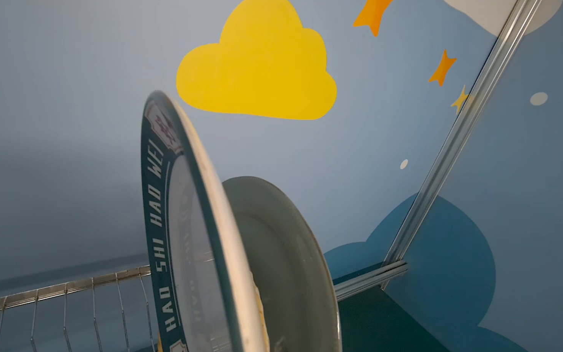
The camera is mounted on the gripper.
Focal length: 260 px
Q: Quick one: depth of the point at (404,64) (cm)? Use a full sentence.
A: Along the camera's viewing axis, the point at (404,64) is 50.8 cm out.
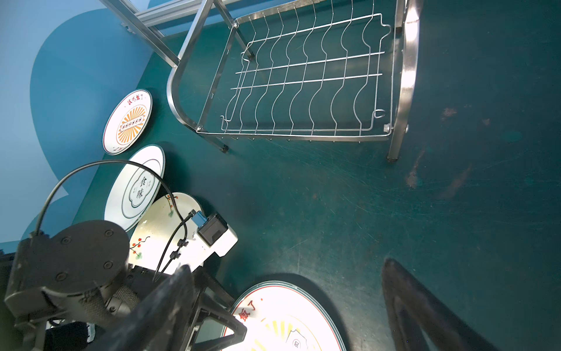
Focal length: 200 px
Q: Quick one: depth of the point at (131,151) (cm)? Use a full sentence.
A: Along the camera's viewing axis, the point at (131,151) is 55.0 cm out.
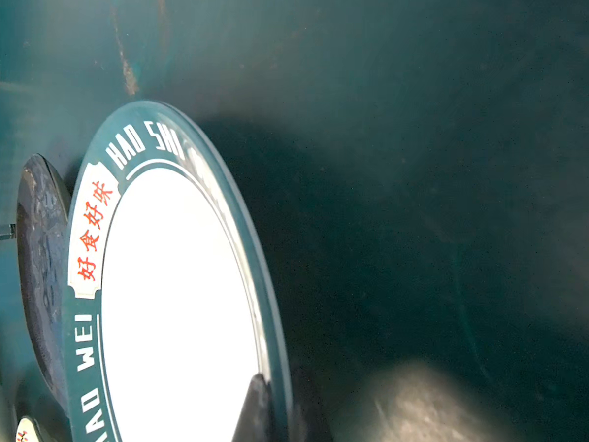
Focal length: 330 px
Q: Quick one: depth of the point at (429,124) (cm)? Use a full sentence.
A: Along the camera's viewing axis, the point at (429,124) is 8.8 cm out.
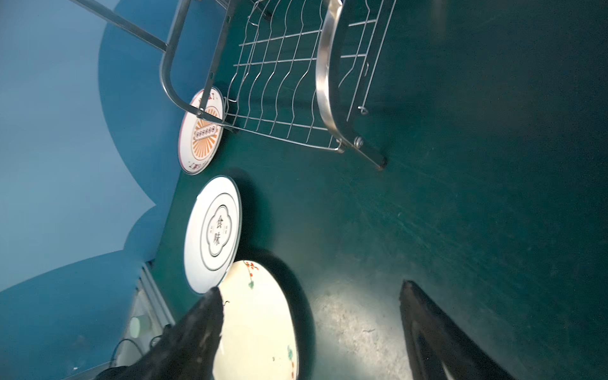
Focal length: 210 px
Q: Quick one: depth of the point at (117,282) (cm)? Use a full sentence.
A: Along the camera's viewing axis, the point at (117,282) is 60.5 cm out.
